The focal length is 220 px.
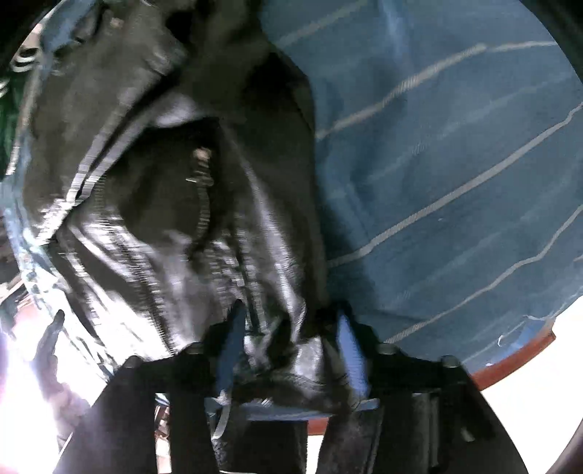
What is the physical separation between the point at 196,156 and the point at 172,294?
0.071 m

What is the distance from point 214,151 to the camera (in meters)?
0.080

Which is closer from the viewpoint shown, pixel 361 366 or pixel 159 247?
pixel 361 366

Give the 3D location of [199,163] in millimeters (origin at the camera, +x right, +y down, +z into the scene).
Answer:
(-37, -35, 81)

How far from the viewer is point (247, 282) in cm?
9.9

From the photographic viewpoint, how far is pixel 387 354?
0.224ft

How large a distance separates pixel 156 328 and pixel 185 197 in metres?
0.084

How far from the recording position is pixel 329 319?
10.5 centimetres

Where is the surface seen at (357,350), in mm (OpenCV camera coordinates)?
(24, 37, 75)

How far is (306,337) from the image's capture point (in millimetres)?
106

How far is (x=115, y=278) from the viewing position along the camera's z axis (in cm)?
10.3

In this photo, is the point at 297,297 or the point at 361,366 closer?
the point at 361,366

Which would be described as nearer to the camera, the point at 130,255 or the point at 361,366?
the point at 361,366

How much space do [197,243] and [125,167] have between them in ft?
0.169

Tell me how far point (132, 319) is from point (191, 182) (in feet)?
0.333

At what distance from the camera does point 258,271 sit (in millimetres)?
97

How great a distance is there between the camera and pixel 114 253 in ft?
0.320

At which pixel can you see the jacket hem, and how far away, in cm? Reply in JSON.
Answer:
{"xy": [292, 357], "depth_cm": 11.1}
